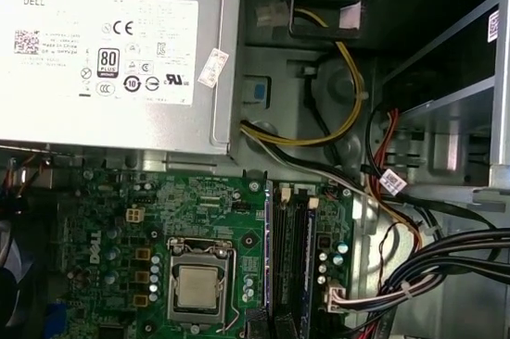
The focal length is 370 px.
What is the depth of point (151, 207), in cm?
29.0
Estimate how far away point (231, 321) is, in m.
0.288
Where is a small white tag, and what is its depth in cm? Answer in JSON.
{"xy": [217, 59], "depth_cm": 14.8}
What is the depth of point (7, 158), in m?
0.238
